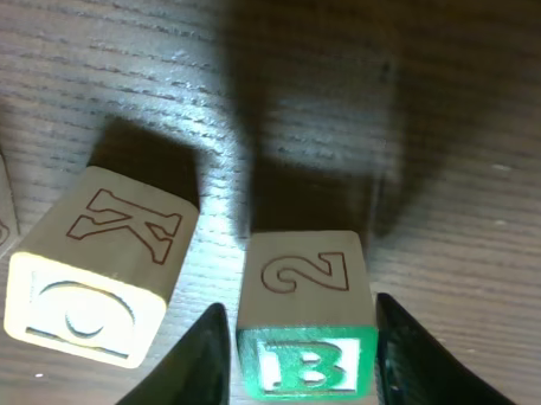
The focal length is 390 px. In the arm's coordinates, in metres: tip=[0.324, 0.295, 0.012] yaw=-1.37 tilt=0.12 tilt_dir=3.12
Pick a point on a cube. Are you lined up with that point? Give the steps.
Cube: pixel (307, 323)
Where the gripper would land: (290, 331)
Gap right in the image ≈ 0.004 m
Gap up in the image ≈ 0.013 m
Image right, in the arm's axes = (cos(yaw), sin(yaw)) = (cos(-1.37), sin(-1.37)) = (0.199, -0.980)
Image up, in the arm's axes = (-sin(yaw), cos(yaw)) = (0.980, 0.199)
Move = gap right * image right + gap up * image up = 0.004 * (0.199, -0.980) + 0.013 * (0.980, 0.199) = (0.014, -0.001) m
New position = tip + move = (0.324, 0.295) + (0.014, -0.001) = (0.338, 0.294) m
Length of the move = sqrt(0.014^2 + (-0.001)^2) = 0.014 m
Lined up (within 0.02 m)? 0.014 < 0.02, so yes
